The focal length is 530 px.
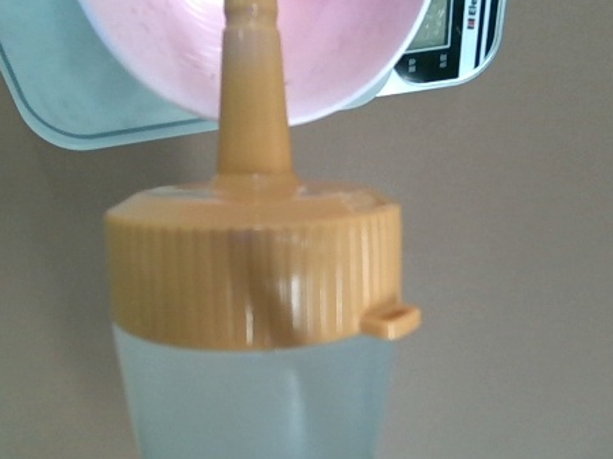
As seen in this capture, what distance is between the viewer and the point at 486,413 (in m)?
0.428

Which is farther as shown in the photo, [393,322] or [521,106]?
[521,106]

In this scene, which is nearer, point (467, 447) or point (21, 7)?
point (21, 7)

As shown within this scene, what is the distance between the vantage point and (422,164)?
0.285 metres

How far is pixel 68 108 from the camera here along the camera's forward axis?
0.672 feet

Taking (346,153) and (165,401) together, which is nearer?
(165,401)

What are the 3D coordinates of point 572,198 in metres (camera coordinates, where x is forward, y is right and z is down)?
(0.316, 0.162, -0.019)

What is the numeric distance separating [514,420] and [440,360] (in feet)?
0.399

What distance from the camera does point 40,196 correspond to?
0.260 meters

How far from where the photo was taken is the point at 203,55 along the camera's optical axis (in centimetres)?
14.8

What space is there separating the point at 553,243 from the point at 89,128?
0.278 metres

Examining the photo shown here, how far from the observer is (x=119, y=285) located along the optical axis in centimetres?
8.0

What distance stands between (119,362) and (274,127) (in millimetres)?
281

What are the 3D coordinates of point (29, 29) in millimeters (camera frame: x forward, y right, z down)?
(187, -96, -70)

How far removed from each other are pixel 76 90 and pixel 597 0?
238mm

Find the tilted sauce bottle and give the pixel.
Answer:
(248, 371)

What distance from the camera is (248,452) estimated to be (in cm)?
8.0

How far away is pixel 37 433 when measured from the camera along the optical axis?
35.2cm
